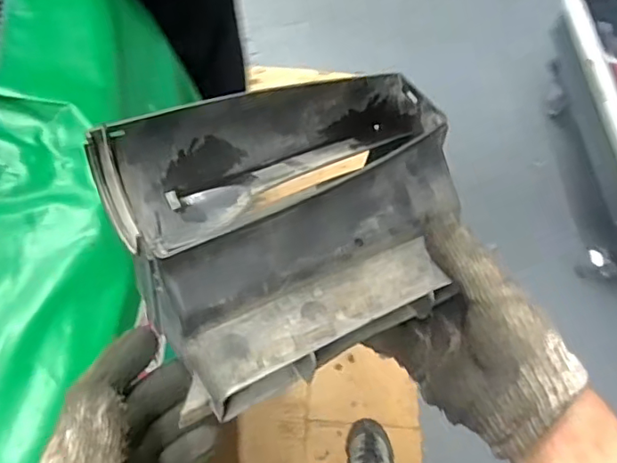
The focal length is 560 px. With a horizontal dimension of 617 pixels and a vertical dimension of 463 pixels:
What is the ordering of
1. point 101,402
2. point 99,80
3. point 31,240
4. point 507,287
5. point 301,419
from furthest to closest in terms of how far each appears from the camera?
point 301,419, point 99,80, point 31,240, point 507,287, point 101,402

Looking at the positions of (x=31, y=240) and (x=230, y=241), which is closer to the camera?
(x=230, y=241)

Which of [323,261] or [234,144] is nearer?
[323,261]

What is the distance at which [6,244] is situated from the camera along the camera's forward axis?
0.60 meters

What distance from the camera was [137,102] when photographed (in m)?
0.79

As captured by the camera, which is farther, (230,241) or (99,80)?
(99,80)

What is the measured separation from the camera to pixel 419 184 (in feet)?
1.18

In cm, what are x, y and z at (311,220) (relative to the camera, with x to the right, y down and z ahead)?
(0.1, -0.6, 31.3)

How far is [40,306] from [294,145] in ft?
1.22

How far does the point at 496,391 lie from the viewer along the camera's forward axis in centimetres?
33.0

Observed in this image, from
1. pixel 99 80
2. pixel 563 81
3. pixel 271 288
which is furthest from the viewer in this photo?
pixel 563 81

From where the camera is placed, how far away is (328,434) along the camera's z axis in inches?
56.77

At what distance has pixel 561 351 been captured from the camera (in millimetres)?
326

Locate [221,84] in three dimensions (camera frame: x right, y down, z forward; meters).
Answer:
(-0.194, -0.327, 1.230)

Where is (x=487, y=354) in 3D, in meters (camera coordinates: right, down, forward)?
(0.105, 0.072, 0.332)

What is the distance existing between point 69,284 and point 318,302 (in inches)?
15.40

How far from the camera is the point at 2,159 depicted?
633 millimetres

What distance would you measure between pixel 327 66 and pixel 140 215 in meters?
2.16

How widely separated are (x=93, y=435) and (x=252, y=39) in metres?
2.35

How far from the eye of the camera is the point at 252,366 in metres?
0.29

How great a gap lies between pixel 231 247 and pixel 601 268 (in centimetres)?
165.5

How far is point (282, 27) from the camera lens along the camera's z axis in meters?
2.38

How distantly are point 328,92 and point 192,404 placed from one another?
0.22 meters
